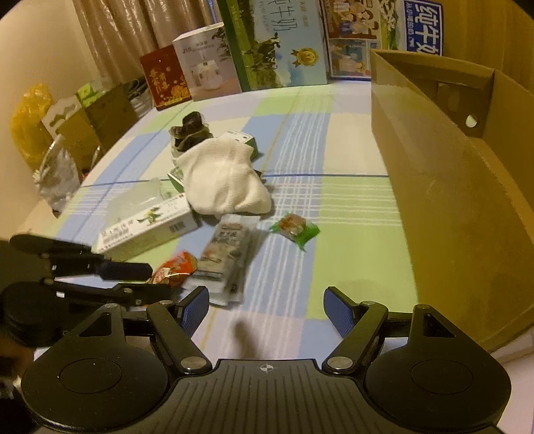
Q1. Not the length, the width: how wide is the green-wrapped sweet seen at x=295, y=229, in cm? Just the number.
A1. 2.4

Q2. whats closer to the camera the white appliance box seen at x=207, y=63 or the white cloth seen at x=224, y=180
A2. white cloth

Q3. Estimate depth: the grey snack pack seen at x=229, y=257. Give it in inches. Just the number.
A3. 8.0

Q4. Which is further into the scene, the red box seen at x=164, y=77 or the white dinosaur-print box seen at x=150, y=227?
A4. red box

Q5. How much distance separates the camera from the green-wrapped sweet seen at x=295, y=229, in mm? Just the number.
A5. 223

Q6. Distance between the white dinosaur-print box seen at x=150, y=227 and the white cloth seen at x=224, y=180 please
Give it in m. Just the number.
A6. 0.094

